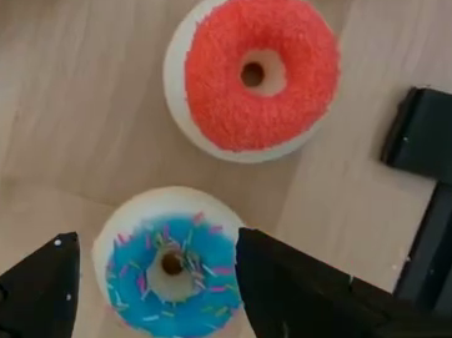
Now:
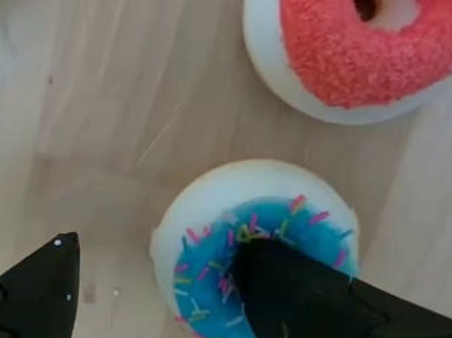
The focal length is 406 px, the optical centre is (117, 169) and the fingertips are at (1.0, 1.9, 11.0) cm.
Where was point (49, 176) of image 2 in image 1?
[13, 193]
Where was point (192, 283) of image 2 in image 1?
[117, 279]
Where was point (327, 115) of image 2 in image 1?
[224, 155]
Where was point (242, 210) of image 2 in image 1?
[157, 224]
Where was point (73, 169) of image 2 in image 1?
[33, 188]
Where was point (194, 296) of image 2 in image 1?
[118, 289]
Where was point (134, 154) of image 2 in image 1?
[81, 178]
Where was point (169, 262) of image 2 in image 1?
[104, 263]
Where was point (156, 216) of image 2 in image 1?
[98, 228]
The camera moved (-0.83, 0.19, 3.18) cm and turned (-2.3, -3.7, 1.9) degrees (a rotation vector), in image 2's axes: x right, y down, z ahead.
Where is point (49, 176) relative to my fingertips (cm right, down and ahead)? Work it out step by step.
Match in image 1: (13, 193)
Lens distortion: small
Corrected for the turn = (13, 193) rotated by (2.3, 3.7, -1.9) degrees = (41, 179)
Disparity in x = 41 - 49 = -8 px, too small to triangulate
Depth by eye: about 11.8 cm
Right of the camera = (x - centre x) * depth / focal length = (49 - 117) * 11.8 / 406 = -2.0 cm
Down from the camera = (y - centre y) * depth / focal length = (176 - 169) * 11.8 / 406 = 0.2 cm
From the fingertips = (right, down, depth) - fingertips = (-2.0, 0.2, 11.8) - (1.0, 1.9, 11.0) = (-3.0, -1.7, 0.8) cm
Would the fingertips close on that exact spot? maybe
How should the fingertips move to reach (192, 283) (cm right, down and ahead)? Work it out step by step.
Match in image 1: (117, 279)
Lens distortion: small
Corrected for the turn = (117, 279) rotated by (2.3, 3.7, -1.9) degrees = (146, 261)
Disparity in x = 146 - 192 = -46 px
Pixels from centre = 146 - 117 = 29 px
Depth = (focal length * move right - pixels from centre * move ahead) / disparity = (406 * (-0.83) - 29 * 3.18) / (-46) = (-336.98 - 92.22) / (-46) = -429.2 / (-46) = 9.3 cm
Right of the camera = (x - centre x) * depth / focal length = (192 - 117) * 9.3 / 406 = 1.7 cm
Down from the camera = (y - centre y) * depth / focal length = (283 - 169) * 9.3 / 406 = 2.6 cm
From the fingertips = (right, down, depth) - fingertips = (1.7, 2.6, 9.3) - (1.0, 1.9, 11.0) = (0.7, 0.7, -1.7) cm
Would the fingertips close on that exact spot? yes
